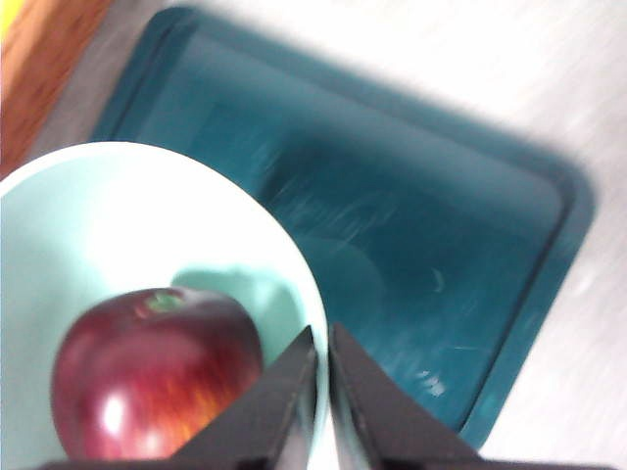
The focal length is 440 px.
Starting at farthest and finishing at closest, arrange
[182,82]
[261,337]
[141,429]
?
[182,82] > [261,337] > [141,429]

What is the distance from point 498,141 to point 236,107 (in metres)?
0.14

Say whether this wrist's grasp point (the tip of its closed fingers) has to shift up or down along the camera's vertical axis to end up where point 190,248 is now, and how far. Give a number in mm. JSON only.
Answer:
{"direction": "up", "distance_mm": 25}

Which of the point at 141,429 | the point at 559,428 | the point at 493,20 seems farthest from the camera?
the point at 493,20

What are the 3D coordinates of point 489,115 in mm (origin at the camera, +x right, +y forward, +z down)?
(88, 232, -62)

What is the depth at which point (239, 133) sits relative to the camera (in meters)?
0.25

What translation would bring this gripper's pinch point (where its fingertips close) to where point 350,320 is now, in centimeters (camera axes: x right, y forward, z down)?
(1.4, 10.9, 1.6)

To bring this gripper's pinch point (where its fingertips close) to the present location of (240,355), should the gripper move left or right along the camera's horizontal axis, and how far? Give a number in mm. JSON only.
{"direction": "left", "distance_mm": 23}

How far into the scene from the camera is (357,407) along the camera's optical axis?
0.08 meters

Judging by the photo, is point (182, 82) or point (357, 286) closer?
point (357, 286)

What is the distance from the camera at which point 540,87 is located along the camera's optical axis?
23.0cm

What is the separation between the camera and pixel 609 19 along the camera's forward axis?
0.23 metres

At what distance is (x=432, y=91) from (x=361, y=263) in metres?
0.10

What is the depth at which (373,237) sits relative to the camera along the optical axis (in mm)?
235

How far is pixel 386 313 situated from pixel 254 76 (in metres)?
0.15

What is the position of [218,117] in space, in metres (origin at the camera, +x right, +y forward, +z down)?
(-0.060, 0.257, -0.068)

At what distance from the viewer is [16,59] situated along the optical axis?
0.700 feet

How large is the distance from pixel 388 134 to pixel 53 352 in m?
0.18

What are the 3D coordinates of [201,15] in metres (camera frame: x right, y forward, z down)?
(-0.072, 0.265, -0.131)

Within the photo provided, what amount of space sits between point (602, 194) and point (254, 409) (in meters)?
0.21

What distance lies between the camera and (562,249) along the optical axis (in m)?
0.22

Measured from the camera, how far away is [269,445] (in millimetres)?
69

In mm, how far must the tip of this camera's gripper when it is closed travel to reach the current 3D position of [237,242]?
46

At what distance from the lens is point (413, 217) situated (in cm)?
23.2

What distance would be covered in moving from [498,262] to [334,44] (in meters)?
0.15

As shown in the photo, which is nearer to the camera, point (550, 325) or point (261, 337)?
point (261, 337)

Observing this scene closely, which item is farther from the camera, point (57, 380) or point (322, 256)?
point (322, 256)
